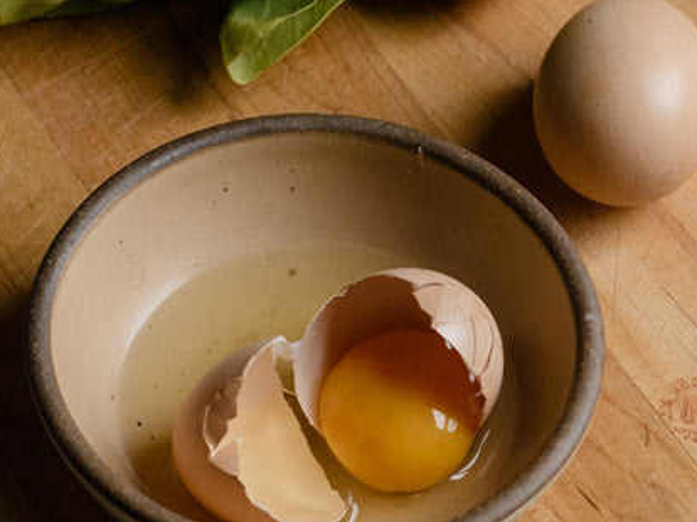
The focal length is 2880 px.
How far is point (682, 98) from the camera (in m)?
0.755
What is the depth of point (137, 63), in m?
0.788
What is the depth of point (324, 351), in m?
0.717
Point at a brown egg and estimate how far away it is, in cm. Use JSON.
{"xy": [627, 100], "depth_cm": 74.8}
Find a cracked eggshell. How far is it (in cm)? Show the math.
Pixel: (266, 423)
Endpoints: (192, 492), (467, 287)
Size in pixels = √((467 - 192)² + (492 - 287)²) = 343 px
Real size ≈ 8.4 cm
Depth = focal length × real size / size in pixels = 2880 × 8.4 / 343 = 70.5 cm
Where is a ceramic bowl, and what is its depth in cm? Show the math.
Pixel: (266, 278)
Endpoints: (27, 315), (598, 337)
Size in pixels = √((598 - 27)² + (337 - 315)²) = 571 px
Real size ≈ 14.4 cm
Depth = focal length × real size / size in pixels = 2880 × 14.4 / 571 = 72.6 cm
